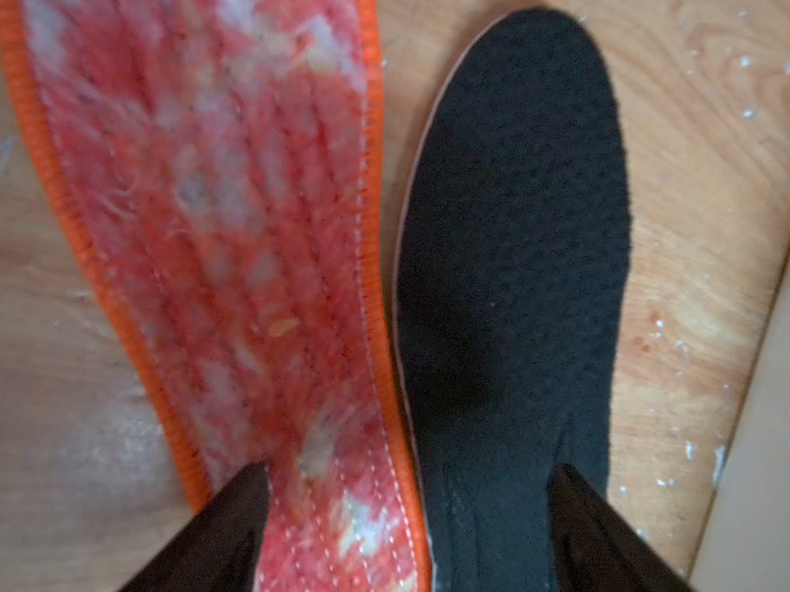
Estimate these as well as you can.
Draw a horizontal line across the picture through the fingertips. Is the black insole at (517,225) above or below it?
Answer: above
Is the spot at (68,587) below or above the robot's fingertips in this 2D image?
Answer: below
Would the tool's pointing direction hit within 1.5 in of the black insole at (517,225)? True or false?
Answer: false
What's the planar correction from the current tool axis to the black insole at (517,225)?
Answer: 1.3 in to the right; 1.9 in up
